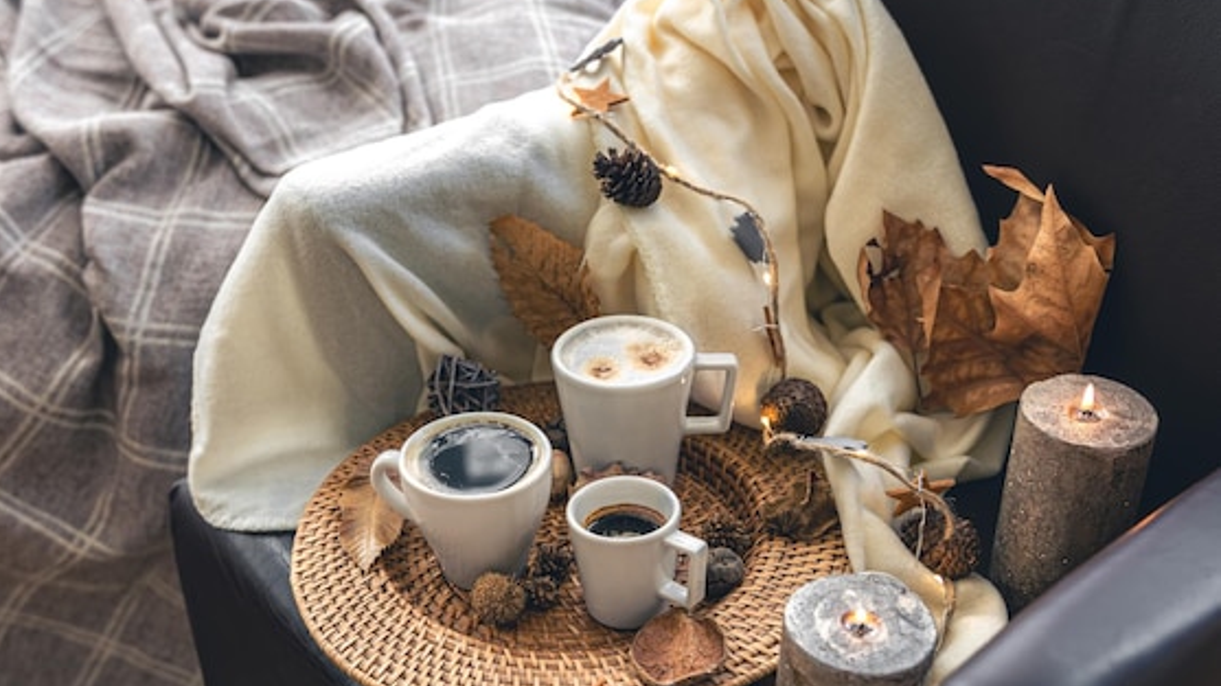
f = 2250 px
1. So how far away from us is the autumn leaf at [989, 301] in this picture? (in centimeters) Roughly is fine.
Approximately 131 centimeters.
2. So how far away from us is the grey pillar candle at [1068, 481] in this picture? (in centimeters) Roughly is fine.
Approximately 118 centimeters.
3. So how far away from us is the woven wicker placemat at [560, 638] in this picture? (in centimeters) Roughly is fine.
Approximately 121 centimeters.
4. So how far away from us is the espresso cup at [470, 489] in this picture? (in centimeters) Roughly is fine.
Approximately 121 centimeters.
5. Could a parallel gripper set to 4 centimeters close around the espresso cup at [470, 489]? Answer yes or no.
No.
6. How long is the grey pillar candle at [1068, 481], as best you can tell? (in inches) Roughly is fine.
Approximately 5 inches.
